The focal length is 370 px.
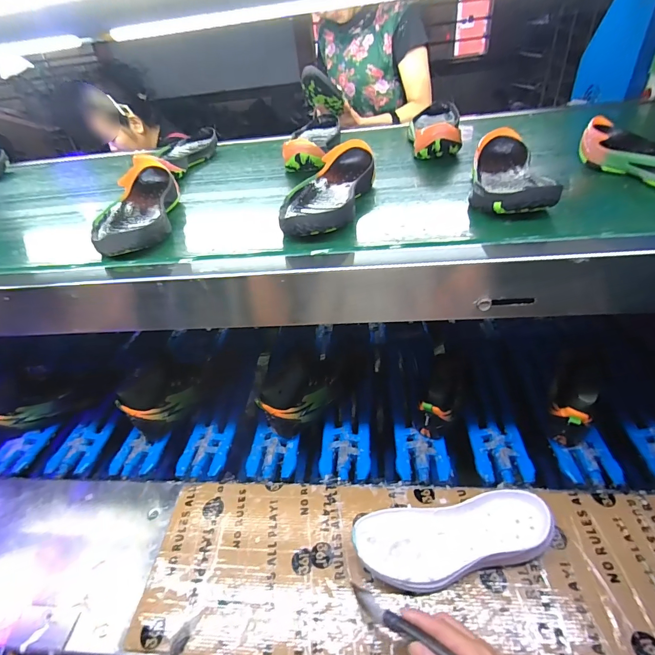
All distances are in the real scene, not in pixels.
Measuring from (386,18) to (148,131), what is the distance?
96.3cm

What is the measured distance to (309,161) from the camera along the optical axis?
0.703 meters

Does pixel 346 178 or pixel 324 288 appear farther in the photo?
pixel 324 288

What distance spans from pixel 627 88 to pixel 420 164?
73.5cm

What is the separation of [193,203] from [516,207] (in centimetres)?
51.5

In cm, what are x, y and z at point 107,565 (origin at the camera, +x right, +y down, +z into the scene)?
(-33.8, 36.5, 57.3)

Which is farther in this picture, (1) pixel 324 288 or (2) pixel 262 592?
(1) pixel 324 288

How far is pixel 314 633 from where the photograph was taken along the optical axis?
0.477 metres

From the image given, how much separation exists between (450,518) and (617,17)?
1.364 metres

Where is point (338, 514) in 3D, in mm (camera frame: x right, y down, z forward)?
(17, 296, 589)

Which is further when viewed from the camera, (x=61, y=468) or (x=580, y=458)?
(x=61, y=468)

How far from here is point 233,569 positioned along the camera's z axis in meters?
0.544

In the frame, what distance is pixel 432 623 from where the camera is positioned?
16.03 inches

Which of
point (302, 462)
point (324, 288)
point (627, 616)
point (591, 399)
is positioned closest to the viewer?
point (627, 616)

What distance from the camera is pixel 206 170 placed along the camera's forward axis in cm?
82.6

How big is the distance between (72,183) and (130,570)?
0.839 meters

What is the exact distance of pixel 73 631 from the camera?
0.510 metres

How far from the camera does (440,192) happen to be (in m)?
0.588

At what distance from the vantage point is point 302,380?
2.387 feet

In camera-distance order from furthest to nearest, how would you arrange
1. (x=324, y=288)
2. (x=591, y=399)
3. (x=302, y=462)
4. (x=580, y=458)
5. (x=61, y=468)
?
1. (x=324, y=288)
2. (x=302, y=462)
3. (x=61, y=468)
4. (x=580, y=458)
5. (x=591, y=399)

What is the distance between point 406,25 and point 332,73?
280mm

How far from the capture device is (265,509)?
607 millimetres

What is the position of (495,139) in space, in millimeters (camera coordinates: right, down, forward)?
(278, -311, 618)
